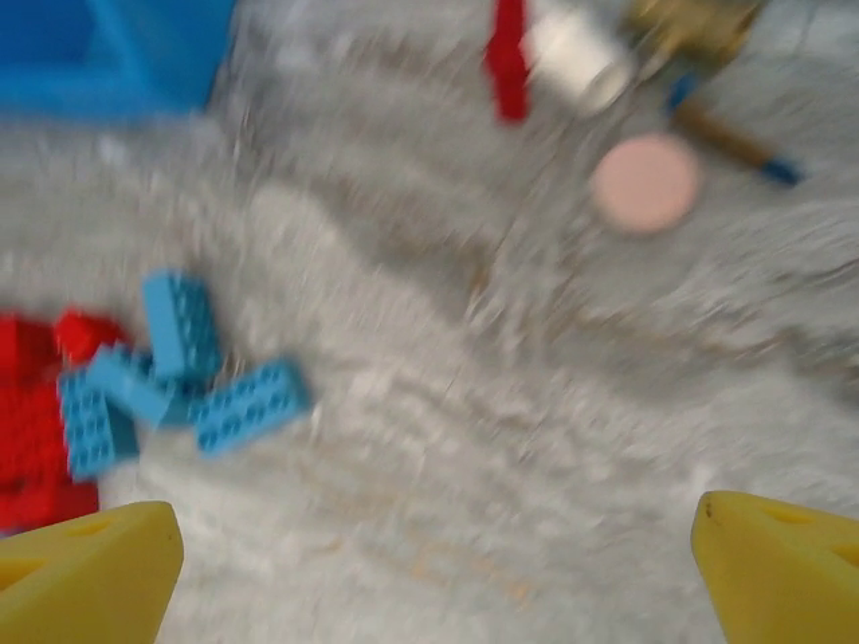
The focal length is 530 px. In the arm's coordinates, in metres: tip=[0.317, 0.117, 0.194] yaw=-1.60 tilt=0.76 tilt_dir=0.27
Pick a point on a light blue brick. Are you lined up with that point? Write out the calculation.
Light blue brick: pixel (99, 432)
Spot straight below the gripper: (536, 488)
Error right in the picture ≈ -0.251 m
Error up in the picture ≈ 0.036 m
Picture right, in the arm's axes = (cos(yaw), sin(yaw)) = (cos(-1.60), sin(-1.60)) = (-0.029, -1.000)
Picture up, in the arm's axes = (-sin(yaw), cos(yaw)) = (1.000, -0.029)
Move = error right · picture right + error up · picture up = -0.251 · (-0.029, -1.000) + 0.036 · (1.000, -0.029) = (0.043, 0.250) m
Target = tip + move = (0.317, 0.117) + (0.043, 0.250) = (0.360, 0.367) m
Distance to move = √(0.043² + 0.250²) = 0.254 m
Lined up (within 0.02 m)? 0.254 ≥ 0.02, so no
